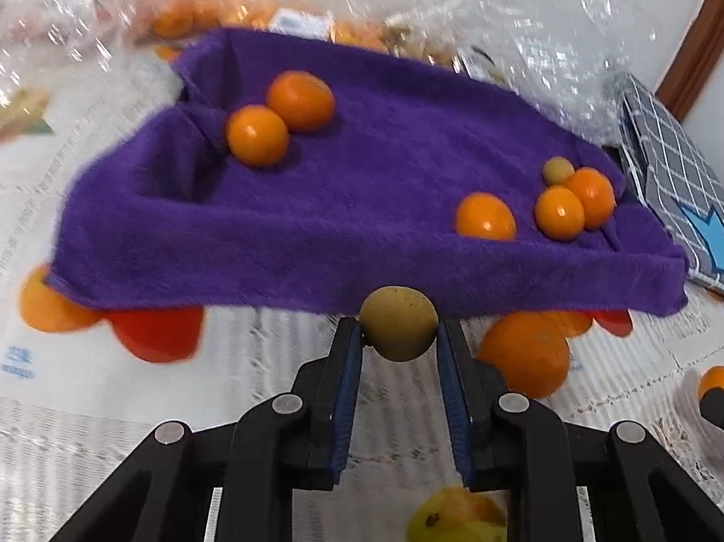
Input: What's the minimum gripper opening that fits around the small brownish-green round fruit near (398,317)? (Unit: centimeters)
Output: Approximately 2.6 cm
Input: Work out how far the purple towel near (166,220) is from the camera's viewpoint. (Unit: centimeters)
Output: Approximately 11.7 cm
